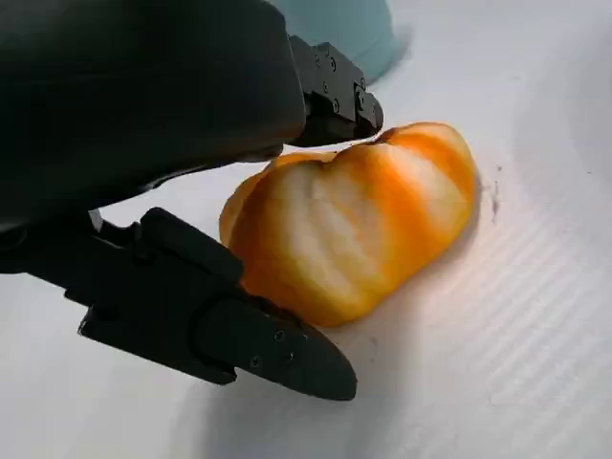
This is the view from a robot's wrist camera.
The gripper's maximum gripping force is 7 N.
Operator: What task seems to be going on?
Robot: Grasping a bread roll
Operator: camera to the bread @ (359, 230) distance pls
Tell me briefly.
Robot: The depth of the bread @ (359, 230) is 0.119 m.
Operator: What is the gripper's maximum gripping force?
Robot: The gripper's maximum gripping force is 7 N.
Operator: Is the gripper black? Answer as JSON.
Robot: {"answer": "yes"}
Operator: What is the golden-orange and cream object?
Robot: It looks like a bread roll, possibly a toy one.
